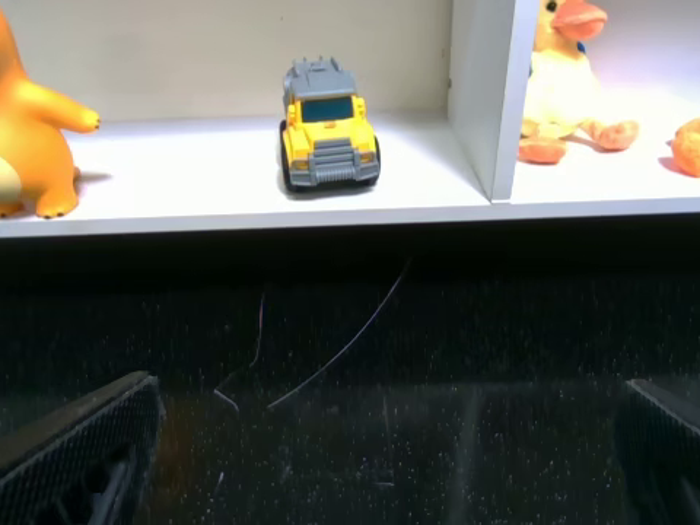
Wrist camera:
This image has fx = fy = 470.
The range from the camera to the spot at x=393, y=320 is thirty-six centimetres.
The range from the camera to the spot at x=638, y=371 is thirty-one centimetres.
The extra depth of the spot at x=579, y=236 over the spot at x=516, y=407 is sixteen centimetres.
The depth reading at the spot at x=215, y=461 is twenty-six centimetres.
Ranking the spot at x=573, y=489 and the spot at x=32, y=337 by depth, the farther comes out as the spot at x=32, y=337.
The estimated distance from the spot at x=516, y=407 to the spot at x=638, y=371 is nine centimetres.
